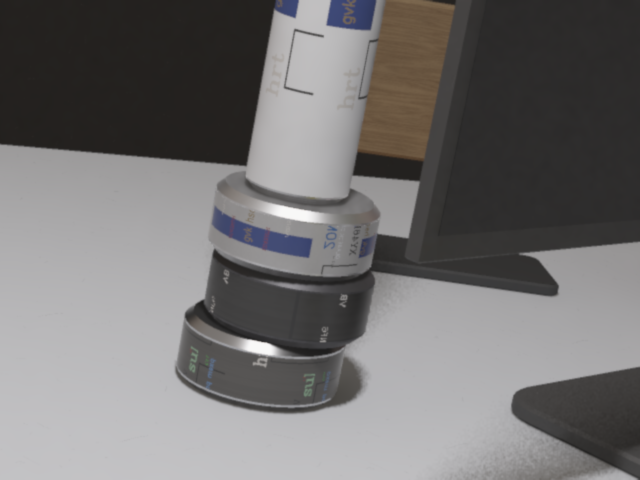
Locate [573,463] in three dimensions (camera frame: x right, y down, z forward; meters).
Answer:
(0.128, 0.113, 0.911)

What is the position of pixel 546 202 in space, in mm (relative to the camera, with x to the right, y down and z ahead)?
(100, -17, 793)

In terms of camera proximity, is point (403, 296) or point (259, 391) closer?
point (259, 391)

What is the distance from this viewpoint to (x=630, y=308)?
1.219 m

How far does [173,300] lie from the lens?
41.41 inches

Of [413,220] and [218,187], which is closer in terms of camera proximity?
[413,220]

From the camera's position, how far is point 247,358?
0.893 metres

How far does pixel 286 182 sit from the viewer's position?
2.903 ft

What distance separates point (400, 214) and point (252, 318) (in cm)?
48.0

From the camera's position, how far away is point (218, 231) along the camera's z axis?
2.952ft

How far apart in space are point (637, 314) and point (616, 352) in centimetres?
10.1

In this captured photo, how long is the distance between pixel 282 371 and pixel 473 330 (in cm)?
23.6

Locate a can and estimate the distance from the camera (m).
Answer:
(293,232), 0.877 m

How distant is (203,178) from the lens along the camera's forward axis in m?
1.356

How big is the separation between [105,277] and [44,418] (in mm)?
238

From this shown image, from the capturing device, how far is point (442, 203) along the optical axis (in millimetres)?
744

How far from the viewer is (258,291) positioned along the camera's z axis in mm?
889

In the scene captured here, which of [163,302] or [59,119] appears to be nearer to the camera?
[163,302]
